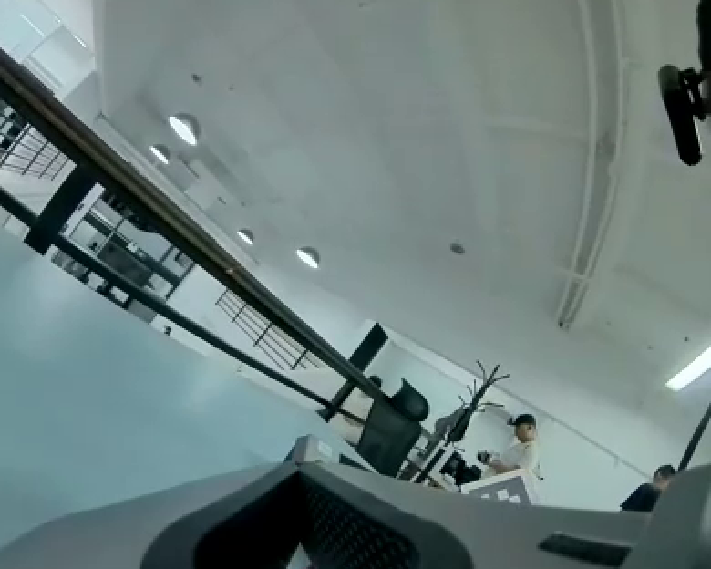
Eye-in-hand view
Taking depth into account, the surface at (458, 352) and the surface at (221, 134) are 5.6 metres apart.
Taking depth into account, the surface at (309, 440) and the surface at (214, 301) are 6.6 metres apart.
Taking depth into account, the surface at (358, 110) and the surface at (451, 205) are 1.5 metres apart.
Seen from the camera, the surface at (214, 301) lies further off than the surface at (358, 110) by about 3.1 metres.
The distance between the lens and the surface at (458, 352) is 4.9 metres.
